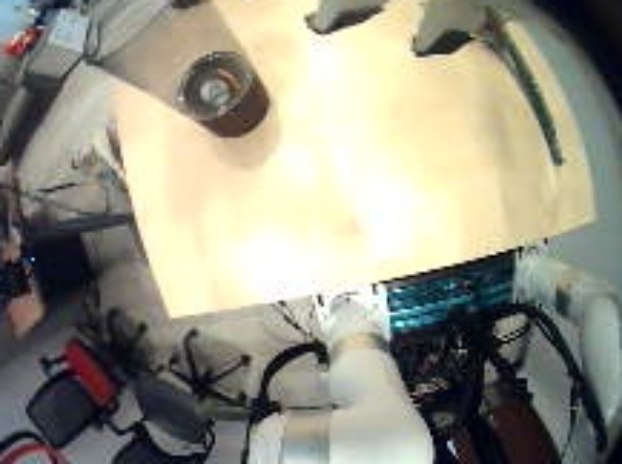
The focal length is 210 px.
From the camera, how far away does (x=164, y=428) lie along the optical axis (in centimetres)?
68.4

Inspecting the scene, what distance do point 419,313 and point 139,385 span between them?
4.080ft

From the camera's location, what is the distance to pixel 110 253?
112.9 centimetres

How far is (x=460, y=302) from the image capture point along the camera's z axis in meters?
0.40

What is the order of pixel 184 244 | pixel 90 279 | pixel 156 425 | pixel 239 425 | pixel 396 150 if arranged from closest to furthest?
pixel 396 150, pixel 184 244, pixel 156 425, pixel 239 425, pixel 90 279

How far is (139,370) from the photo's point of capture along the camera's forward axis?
1159 mm

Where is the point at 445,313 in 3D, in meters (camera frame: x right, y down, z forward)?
(0.294, 0.159, 0.404)

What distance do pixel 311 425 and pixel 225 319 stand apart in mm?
1175

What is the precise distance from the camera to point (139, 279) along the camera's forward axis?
113.7 centimetres

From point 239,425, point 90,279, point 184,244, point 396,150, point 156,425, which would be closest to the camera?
point 396,150

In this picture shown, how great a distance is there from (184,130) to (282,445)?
484 millimetres

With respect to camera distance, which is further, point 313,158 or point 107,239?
point 107,239

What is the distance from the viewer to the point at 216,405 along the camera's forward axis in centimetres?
117.3

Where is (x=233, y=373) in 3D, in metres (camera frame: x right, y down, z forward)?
(-0.502, 0.958, 1.181)

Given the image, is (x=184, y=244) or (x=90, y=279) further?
(x=90, y=279)

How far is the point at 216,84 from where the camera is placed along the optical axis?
0.659 ft

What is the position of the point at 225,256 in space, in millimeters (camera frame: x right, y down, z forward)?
(-153, 41, 361)

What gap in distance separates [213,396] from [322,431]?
1.45 metres

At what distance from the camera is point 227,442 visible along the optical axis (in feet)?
2.97

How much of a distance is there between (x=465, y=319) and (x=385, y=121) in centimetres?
39.7

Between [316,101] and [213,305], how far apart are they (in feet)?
1.34

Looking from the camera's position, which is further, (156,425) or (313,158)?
(156,425)

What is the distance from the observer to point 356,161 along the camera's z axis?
339 millimetres
